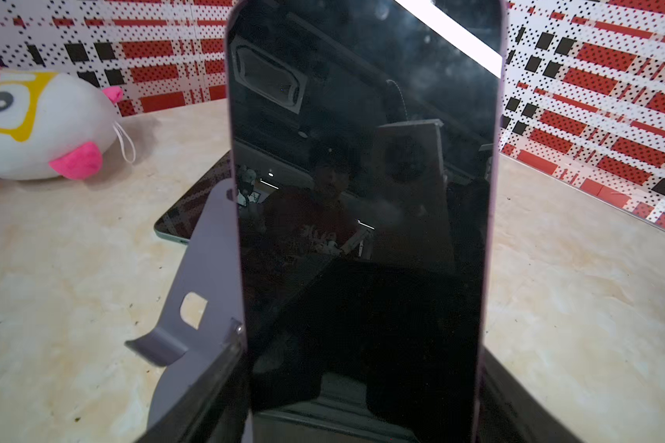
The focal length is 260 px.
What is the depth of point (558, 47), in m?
0.431
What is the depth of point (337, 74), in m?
0.064
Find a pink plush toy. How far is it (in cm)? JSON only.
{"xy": [47, 127], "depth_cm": 23.5}
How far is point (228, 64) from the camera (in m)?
0.068
